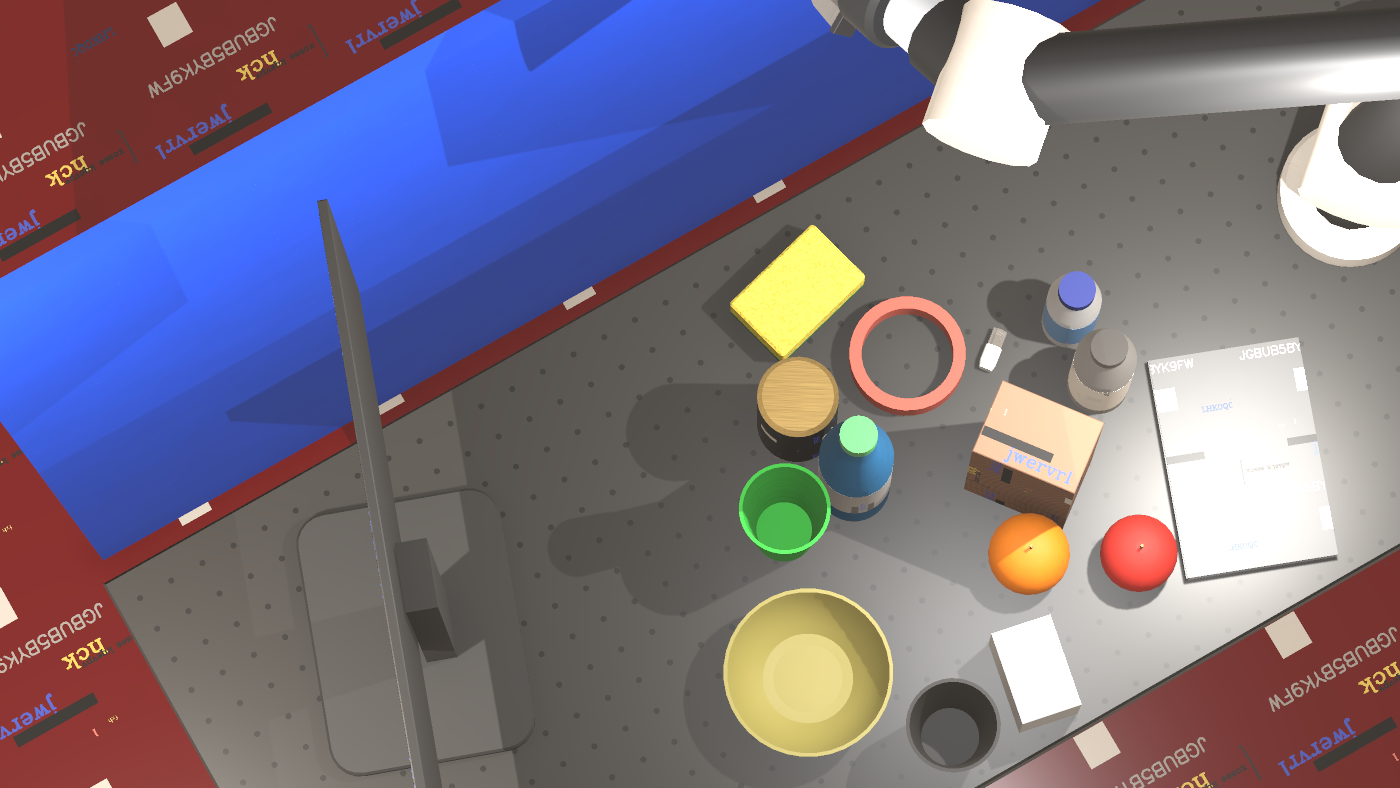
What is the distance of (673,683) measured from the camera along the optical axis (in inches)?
174.23

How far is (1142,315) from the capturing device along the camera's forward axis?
4.480 meters

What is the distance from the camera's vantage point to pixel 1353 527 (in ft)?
14.582

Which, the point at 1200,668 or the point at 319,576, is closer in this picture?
the point at 319,576

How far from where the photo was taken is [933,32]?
4.071m

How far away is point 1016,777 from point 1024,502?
2.771 ft

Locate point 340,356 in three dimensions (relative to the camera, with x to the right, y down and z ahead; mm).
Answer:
(-332, -35, 4985)

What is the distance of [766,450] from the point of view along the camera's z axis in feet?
14.638

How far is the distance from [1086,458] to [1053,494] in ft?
0.166

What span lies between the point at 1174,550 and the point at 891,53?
82.2 centimetres

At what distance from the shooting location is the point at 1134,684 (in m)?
4.422

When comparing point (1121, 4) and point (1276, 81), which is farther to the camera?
point (1121, 4)

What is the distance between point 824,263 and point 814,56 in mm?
483

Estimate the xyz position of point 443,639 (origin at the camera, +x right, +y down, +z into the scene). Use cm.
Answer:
(-20.5, 19.6, 431.8)

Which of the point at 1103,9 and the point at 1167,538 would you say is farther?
the point at 1103,9

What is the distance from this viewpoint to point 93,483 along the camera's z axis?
16.145ft

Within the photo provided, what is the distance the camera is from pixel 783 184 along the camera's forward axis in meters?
5.308
